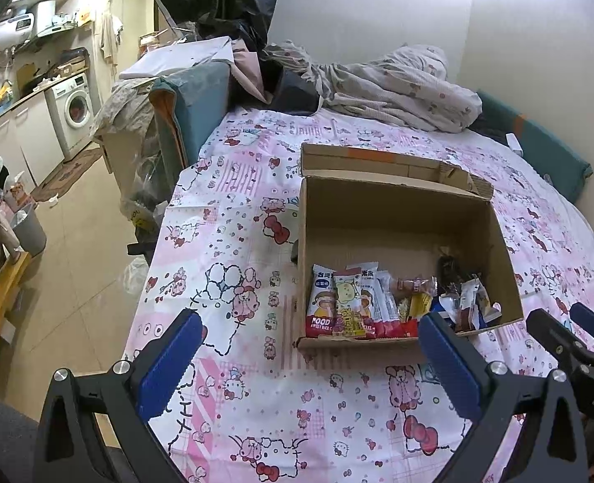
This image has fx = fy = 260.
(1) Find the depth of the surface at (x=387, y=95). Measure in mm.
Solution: 874 millimetres.
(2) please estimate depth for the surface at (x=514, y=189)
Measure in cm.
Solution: 60 centimetres.
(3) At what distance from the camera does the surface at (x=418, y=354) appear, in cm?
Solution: 28 centimetres.
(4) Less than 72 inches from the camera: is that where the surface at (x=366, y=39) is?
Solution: Yes.
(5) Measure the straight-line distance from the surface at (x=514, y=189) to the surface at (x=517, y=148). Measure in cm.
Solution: 54 centimetres.
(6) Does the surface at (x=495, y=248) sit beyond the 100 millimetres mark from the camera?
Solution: Yes.
